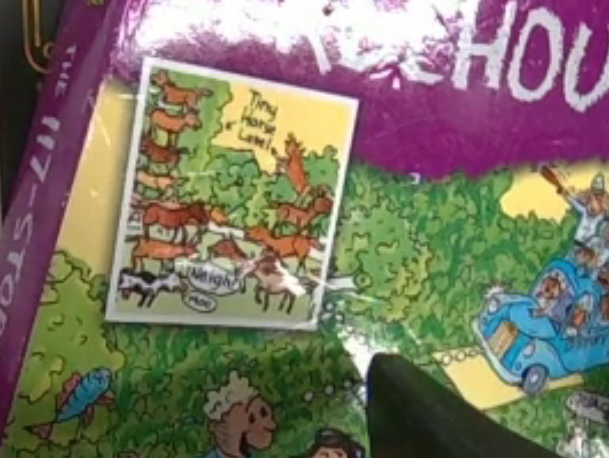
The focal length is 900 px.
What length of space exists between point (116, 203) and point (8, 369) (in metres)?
0.028

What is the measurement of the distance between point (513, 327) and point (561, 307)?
12mm

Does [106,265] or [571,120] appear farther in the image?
[571,120]

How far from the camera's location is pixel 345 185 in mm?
146

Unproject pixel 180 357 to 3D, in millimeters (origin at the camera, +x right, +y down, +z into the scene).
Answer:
(-19, 19, 134)

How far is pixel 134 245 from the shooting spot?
12.7 centimetres

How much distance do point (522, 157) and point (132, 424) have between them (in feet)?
0.271

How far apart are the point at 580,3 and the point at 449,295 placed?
0.183 ft

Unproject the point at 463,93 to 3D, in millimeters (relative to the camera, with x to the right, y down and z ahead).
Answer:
(26, -22, 155)

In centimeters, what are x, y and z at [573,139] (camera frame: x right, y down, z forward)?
(4.8, -1.6, 16.9)

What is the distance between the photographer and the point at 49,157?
0.416 ft

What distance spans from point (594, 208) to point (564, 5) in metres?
0.038

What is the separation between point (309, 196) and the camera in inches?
5.59

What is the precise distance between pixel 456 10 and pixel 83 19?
0.200 feet

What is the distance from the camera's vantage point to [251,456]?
143mm

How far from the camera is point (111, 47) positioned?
0.400 feet

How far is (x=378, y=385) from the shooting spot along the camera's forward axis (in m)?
0.141

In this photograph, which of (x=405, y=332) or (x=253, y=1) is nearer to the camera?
(x=253, y=1)

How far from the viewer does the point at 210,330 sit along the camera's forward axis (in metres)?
0.136

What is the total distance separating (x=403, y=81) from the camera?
148 millimetres

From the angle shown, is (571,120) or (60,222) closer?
(60,222)
